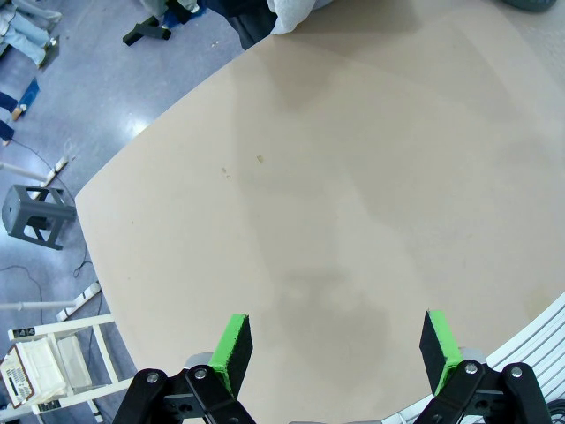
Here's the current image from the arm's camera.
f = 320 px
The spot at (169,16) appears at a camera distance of 1727mm.
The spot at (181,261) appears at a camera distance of 467mm.
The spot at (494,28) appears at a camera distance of 370mm.
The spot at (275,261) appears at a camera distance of 425mm.
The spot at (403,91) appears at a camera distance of 404mm.
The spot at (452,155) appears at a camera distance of 376mm.
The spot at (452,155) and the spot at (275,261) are 277mm apart.
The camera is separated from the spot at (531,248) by 329mm.
